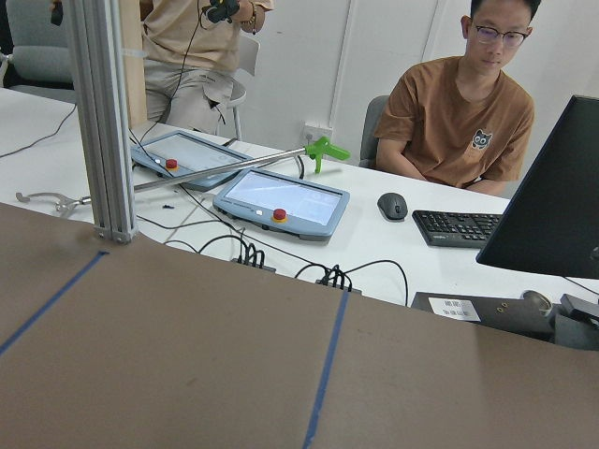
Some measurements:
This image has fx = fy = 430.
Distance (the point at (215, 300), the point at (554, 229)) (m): 0.550
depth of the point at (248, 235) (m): 0.972
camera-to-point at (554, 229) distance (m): 0.698
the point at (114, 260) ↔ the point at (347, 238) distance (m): 0.521
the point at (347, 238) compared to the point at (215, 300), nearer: point at (215, 300)
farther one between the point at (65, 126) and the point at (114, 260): point at (65, 126)
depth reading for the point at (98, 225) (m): 0.717
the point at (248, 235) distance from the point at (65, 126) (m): 0.759
